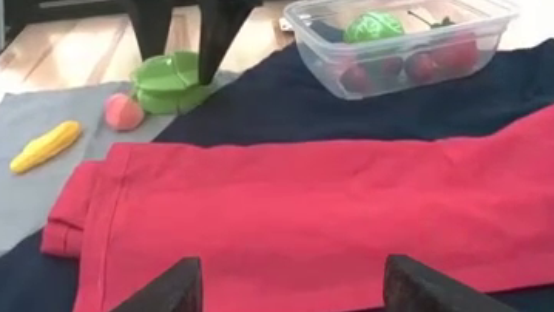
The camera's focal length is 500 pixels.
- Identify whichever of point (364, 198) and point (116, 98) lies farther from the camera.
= point (116, 98)
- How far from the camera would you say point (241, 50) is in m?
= 0.532
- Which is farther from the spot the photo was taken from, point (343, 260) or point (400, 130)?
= point (400, 130)
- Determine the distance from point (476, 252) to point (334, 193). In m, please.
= 0.084
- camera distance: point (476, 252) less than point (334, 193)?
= yep
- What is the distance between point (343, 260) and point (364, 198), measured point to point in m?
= 0.052
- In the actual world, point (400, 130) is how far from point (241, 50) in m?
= 0.227
